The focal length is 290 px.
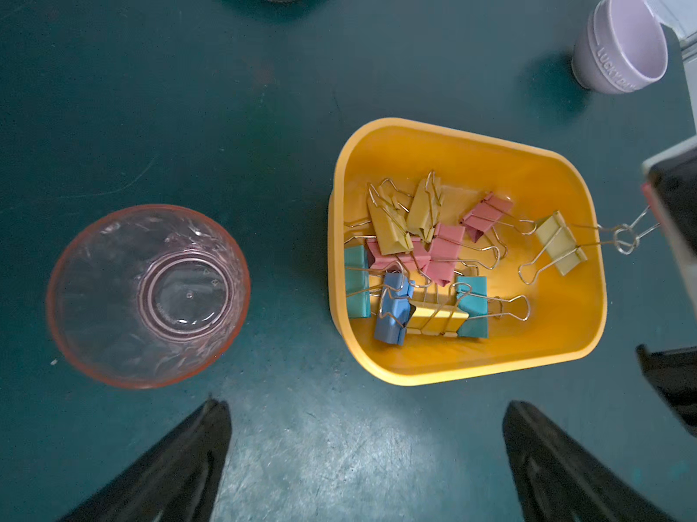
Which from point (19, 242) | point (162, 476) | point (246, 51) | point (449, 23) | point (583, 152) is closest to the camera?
point (162, 476)

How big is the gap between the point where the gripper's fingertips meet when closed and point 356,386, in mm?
142

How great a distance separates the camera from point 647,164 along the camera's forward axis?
96 millimetres

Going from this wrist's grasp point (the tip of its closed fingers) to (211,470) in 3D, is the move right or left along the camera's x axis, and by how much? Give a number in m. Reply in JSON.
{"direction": "left", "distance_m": 0.047}

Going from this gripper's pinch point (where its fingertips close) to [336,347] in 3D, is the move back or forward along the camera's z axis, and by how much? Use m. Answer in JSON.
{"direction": "forward", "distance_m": 0.134}

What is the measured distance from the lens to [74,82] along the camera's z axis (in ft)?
0.654

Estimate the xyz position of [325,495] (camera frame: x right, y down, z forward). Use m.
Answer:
(-0.016, 0.157, 0.216)

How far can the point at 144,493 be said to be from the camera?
6.6 cm

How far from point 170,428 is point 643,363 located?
0.262 meters

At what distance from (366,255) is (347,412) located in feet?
0.372

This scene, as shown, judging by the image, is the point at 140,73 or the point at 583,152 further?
the point at 583,152

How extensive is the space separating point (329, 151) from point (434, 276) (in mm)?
133

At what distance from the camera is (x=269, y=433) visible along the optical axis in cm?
21.0

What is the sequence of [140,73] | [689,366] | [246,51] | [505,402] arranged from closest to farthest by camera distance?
[689,366] < [140,73] < [246,51] < [505,402]

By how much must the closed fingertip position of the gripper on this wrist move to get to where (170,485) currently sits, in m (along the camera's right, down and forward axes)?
(-0.049, 0.002, -0.022)

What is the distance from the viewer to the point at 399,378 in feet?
0.563

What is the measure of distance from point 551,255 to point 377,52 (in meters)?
0.246

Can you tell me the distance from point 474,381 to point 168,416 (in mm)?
239

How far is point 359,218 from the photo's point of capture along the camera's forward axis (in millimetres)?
244

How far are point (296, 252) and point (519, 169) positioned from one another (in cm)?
20.9

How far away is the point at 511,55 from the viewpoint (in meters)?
0.334

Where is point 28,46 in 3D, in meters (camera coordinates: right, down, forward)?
(-0.200, -0.127, 0.194)

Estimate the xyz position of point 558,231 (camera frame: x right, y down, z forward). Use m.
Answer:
(0.193, -0.025, 0.257)

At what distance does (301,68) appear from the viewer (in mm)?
249

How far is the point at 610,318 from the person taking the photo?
1.091 ft

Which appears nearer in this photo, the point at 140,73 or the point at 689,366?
the point at 689,366
